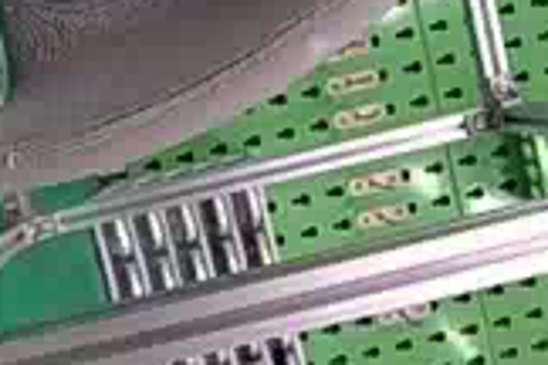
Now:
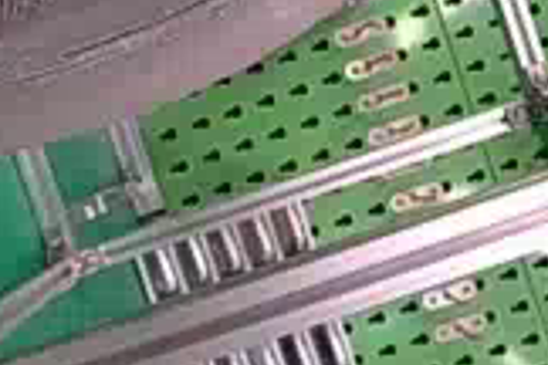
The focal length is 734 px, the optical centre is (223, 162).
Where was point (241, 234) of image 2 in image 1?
[200, 210]
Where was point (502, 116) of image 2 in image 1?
[462, 122]
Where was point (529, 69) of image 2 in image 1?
[491, 79]
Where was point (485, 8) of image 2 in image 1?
[459, 5]
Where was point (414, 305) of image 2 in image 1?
hidden
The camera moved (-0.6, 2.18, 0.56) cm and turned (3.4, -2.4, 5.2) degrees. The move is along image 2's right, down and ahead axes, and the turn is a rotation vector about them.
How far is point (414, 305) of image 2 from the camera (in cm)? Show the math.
Match in image 1: hidden, so can't triangulate
Estimated depth ≈ 106.1 cm
